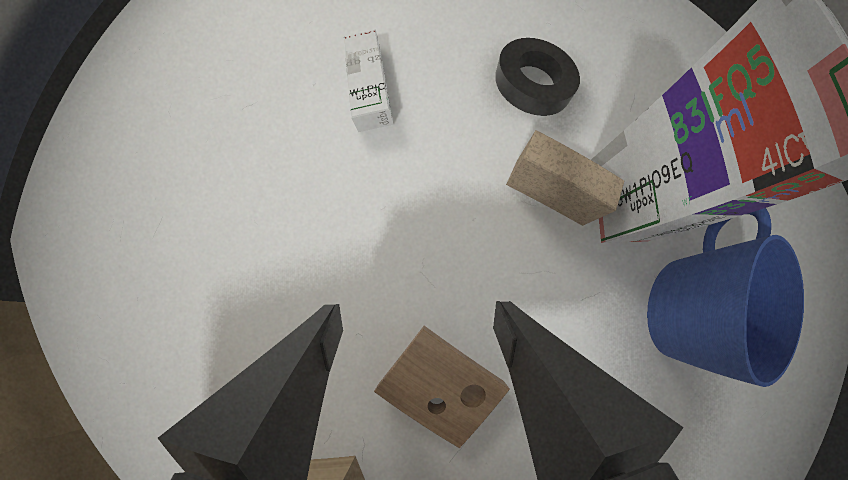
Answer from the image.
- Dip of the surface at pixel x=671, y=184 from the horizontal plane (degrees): 90 degrees
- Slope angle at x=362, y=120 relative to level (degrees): 89 degrees
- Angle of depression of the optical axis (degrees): 81 degrees
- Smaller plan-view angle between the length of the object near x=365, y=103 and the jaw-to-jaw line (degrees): 80 degrees
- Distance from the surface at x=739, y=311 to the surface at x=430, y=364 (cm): 16.4 cm
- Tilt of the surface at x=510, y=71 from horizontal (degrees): 0 degrees
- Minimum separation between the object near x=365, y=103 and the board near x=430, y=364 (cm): 13.1 cm
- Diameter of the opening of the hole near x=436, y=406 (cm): 1.0 cm
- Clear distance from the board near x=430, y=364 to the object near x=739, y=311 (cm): 10.9 cm
